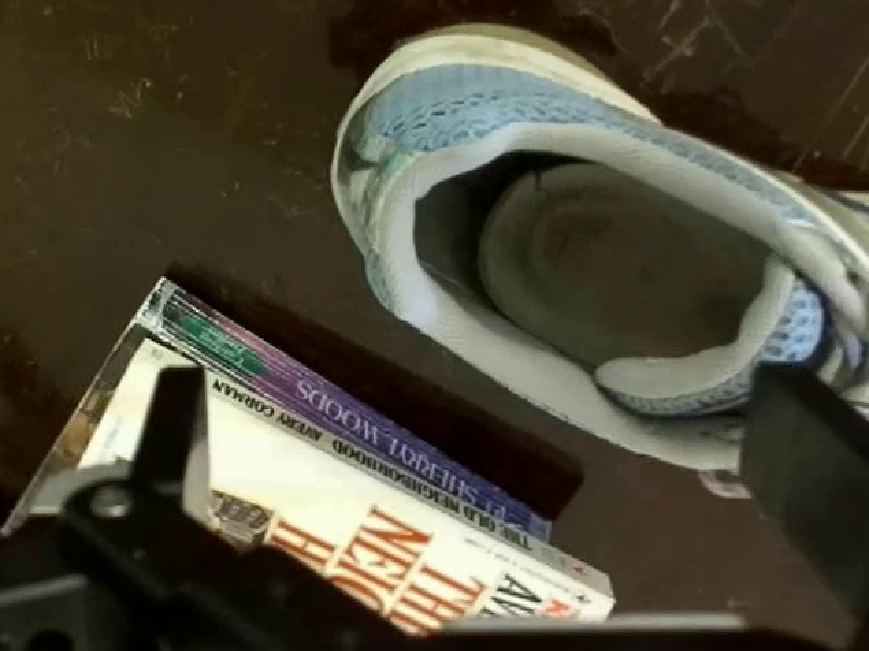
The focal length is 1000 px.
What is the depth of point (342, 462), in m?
0.32
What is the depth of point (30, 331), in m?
0.38
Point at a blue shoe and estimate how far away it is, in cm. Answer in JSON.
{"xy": [608, 259], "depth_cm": 28.6}
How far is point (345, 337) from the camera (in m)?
0.35
